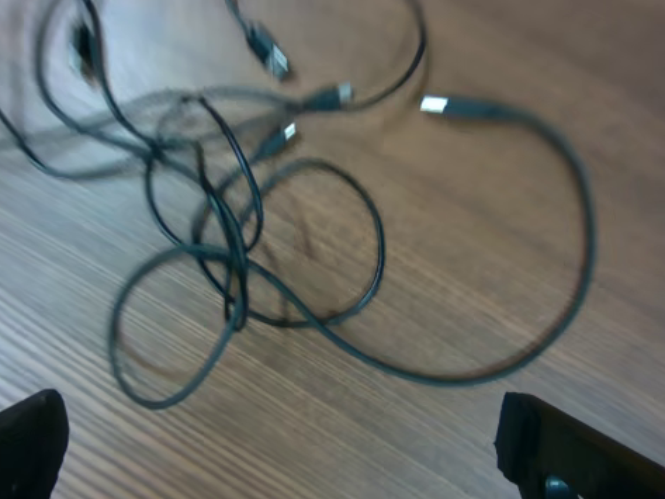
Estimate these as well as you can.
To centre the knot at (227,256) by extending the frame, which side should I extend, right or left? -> left
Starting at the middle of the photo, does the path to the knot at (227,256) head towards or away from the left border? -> towards
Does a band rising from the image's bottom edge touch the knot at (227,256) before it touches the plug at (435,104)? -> yes
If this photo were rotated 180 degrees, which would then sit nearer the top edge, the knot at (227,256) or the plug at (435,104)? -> the knot
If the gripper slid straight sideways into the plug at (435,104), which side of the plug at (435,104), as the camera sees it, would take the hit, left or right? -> left
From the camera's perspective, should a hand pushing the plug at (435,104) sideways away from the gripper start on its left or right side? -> left
